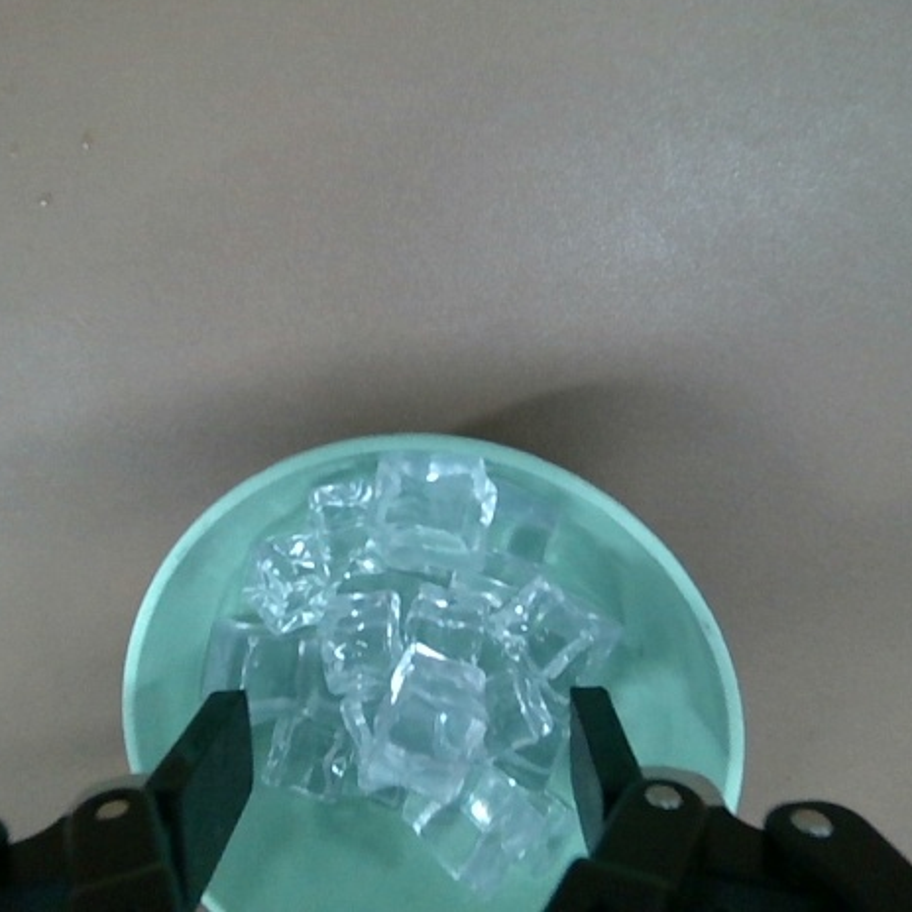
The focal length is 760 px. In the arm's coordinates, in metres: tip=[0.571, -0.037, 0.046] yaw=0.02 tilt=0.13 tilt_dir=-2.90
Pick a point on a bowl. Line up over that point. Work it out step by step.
Bowl: pixel (191, 588)
Spot straight below the gripper: (426, 672)
Offset right in the picture ≈ -0.052 m
Offset up in the picture ≈ 0.025 m
Picture right, in the arm's axes = (cos(yaw), sin(yaw)) = (cos(0.02), sin(0.02)) = (1.000, 0.020)
Picture up, in the arm's axes = (-sin(yaw), cos(yaw)) = (-0.020, 1.000)
Move = offset right * picture right + offset up * picture up = -0.052 * (1.000, 0.020) + 0.025 * (-0.020, 1.000) = (-0.052, 0.024) m
Goal = tip + move = (0.571, -0.037) + (-0.052, 0.024) = (0.519, -0.013) m
Distance to move = sqrt((-0.052)^2 + 0.024^2) = 0.057 m
Lined up before moving (within 0.02 m)? 0.057 >= 0.02, so no
